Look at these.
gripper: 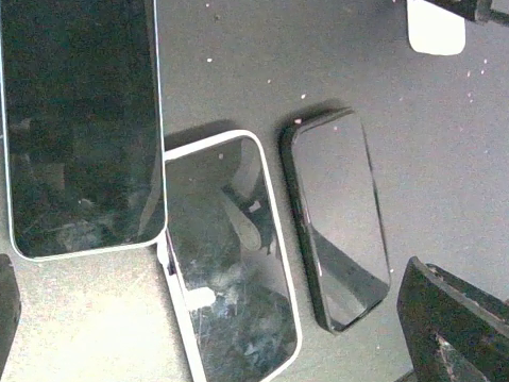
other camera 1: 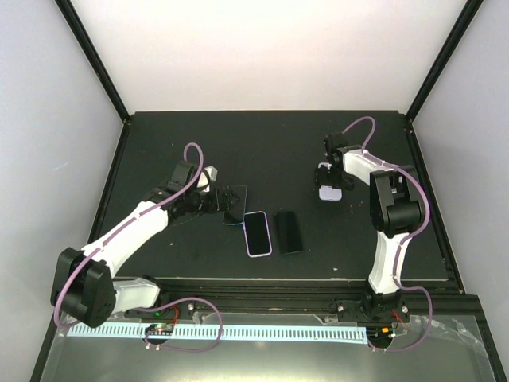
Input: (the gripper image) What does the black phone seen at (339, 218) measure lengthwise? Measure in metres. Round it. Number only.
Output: 0.16
